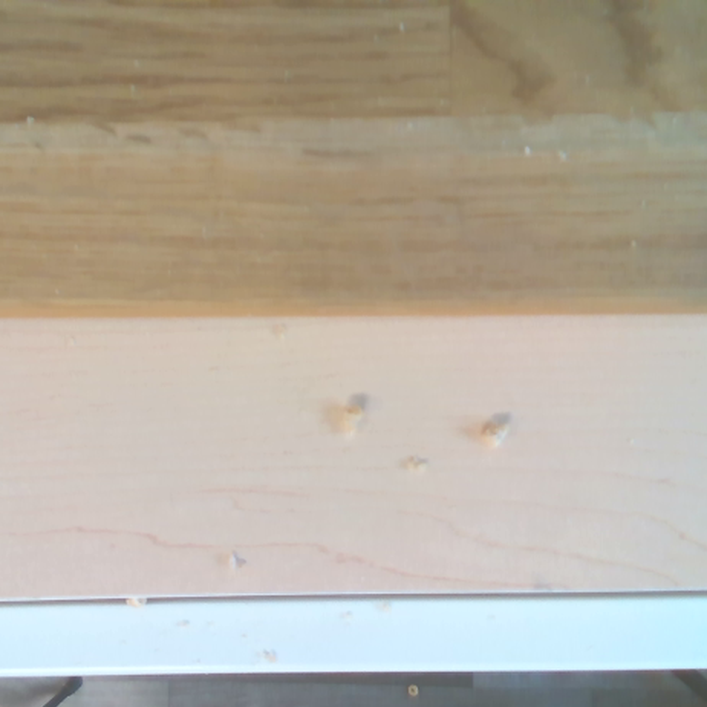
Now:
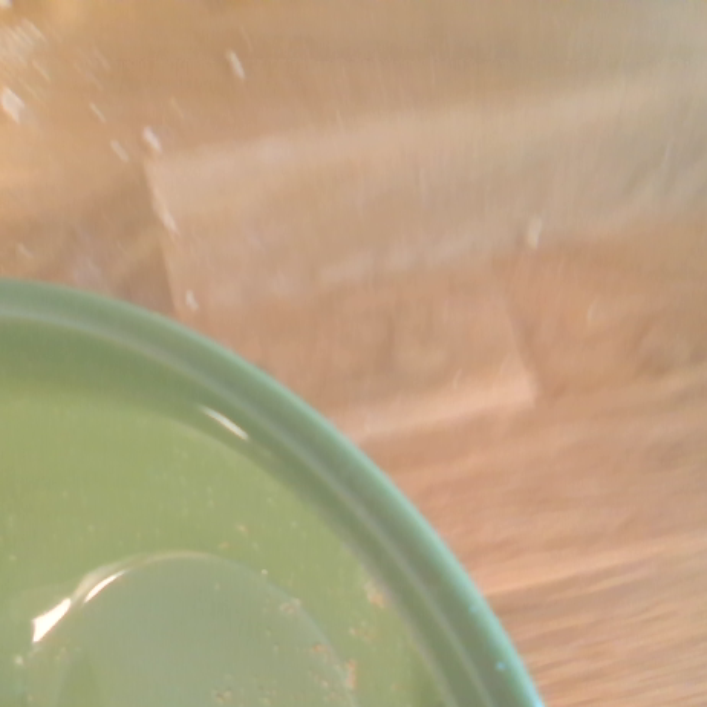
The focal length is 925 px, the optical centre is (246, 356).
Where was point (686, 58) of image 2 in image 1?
out of view
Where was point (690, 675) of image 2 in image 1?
out of view
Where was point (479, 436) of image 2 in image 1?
out of view
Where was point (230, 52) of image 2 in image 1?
out of view
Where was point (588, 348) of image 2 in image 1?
out of view
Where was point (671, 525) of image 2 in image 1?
out of view
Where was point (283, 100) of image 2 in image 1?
out of view
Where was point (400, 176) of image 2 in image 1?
out of view
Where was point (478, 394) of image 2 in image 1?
out of view
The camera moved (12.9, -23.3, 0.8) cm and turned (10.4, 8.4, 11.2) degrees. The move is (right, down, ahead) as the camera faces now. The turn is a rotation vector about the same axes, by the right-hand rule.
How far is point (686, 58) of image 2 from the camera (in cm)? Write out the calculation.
Same point in image 1: out of view, so can't triangulate
Depth by eye ≈ 30.8 cm
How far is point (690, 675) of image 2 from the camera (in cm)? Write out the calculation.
Same point in image 1: out of view, so can't triangulate
Depth by eye ≈ 25.4 cm
